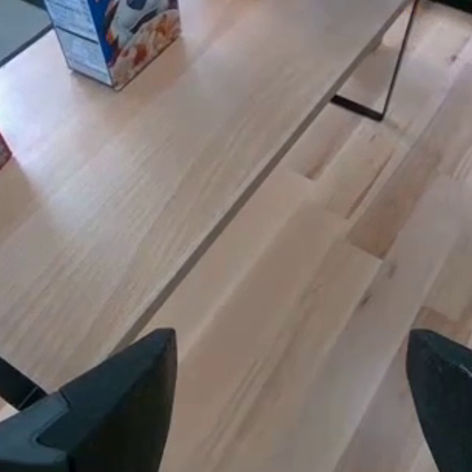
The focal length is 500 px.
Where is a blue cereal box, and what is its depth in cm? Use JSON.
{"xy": [118, 20], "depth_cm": 28.8}
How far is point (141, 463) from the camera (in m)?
0.082
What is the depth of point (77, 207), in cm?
27.2
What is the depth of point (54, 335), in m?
0.234
